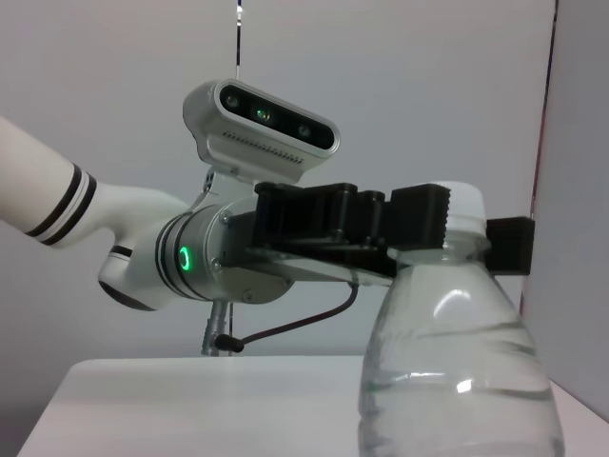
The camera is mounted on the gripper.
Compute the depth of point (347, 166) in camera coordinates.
Maybe 748 mm.
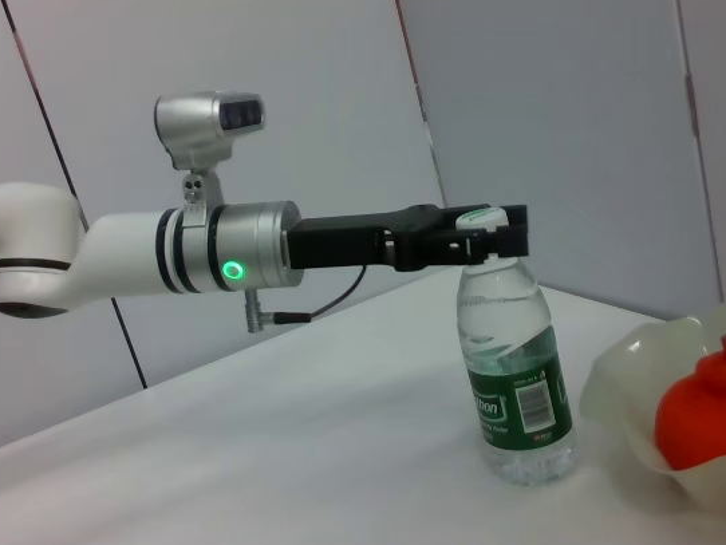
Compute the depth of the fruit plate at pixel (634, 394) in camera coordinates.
Maybe 540 mm.
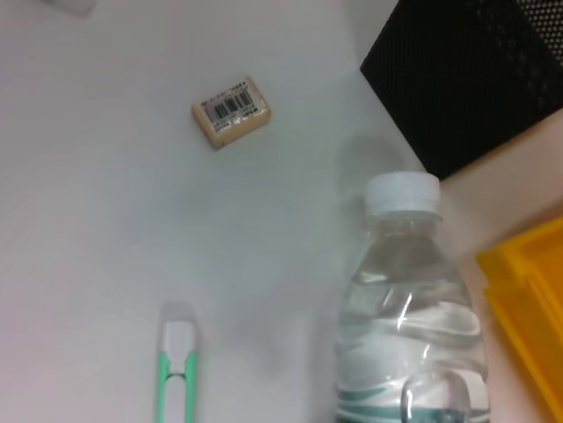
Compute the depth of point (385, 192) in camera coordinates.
Maybe 224 mm.
